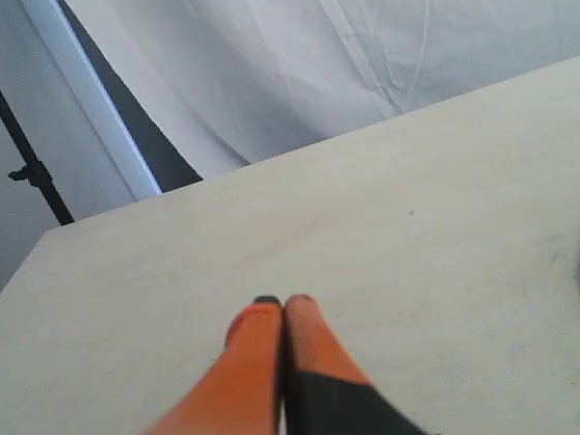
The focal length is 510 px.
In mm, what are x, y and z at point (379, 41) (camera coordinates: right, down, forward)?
(129, -254, 731)

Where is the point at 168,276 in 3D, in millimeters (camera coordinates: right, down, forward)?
(-121, 59, 514)

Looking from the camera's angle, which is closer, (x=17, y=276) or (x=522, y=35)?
(x=17, y=276)

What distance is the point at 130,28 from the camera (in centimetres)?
71.0

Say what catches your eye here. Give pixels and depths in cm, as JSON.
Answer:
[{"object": "black stand", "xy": [32, 168], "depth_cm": 75.2}]

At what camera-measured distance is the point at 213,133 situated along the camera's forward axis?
0.827 metres

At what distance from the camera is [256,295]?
1.452 feet

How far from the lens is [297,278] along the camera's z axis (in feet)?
1.450

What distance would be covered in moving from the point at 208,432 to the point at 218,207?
54.7cm

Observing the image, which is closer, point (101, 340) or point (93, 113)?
point (101, 340)

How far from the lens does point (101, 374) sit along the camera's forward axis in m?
0.424

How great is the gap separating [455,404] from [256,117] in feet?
1.904

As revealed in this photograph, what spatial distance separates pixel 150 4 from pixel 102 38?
81mm

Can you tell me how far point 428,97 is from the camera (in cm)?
76.9

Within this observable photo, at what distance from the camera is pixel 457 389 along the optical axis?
30.7 cm

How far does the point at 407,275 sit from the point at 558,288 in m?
0.102

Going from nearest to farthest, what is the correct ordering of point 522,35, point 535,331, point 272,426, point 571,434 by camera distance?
point 272,426 → point 571,434 → point 535,331 → point 522,35

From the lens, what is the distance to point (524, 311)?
1.106 ft
